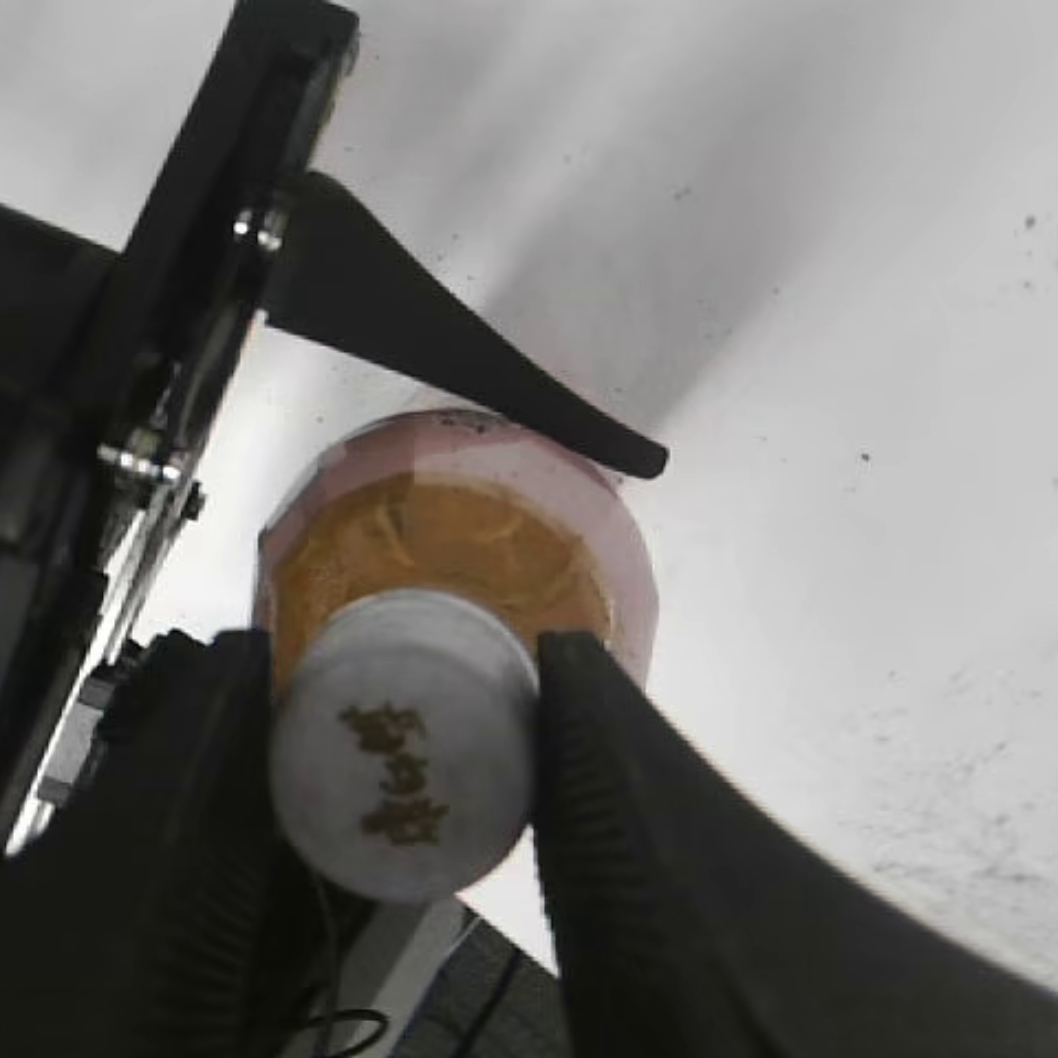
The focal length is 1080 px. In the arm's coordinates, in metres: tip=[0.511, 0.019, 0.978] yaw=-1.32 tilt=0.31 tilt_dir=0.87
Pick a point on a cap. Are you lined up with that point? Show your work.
Cap: pixel (404, 739)
Where the gripper would land: (409, 715)
Offset right in the picture ≈ 0.001 m
Offset up in the picture ≈ 0.002 m
Picture right, in the arm's axes = (cos(yaw), sin(yaw)) = (cos(-1.32), sin(-1.32)) = (0.248, -0.969)
Picture up, in the arm's axes = (-sin(yaw), cos(yaw)) = (0.969, 0.248)
Move = offset right × picture right + offset up × picture up = 0.001 × (0.248, -0.969) + 0.002 × (0.969, 0.248) = (0.002, 0.000) m
Target = tip + move = (0.511, 0.019) + (0.002, 0.000) = (0.513, 0.019) m
Distance to move = √(0.002² + 0.000²) = 0.002 m
Lined up (within 0.02 m)? 0.002 < 0.02, so yes
